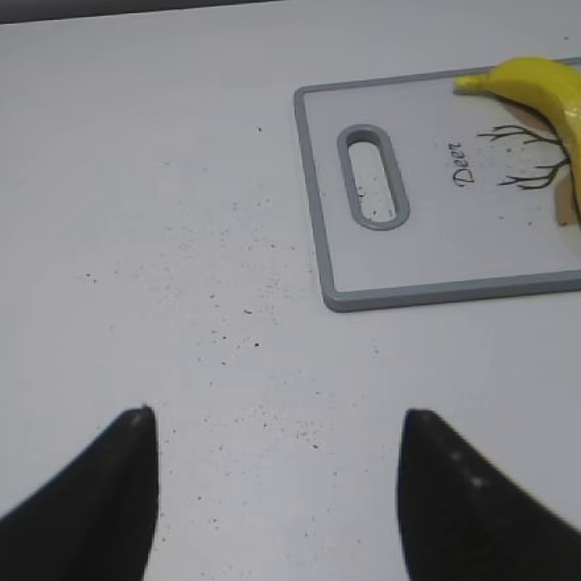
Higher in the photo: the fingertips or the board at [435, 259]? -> the board at [435, 259]
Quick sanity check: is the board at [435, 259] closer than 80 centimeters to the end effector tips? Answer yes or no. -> yes
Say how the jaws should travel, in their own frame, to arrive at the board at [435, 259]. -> right: 10.4 centimeters, down: 6.0 centimeters, forward: 29.7 centimeters
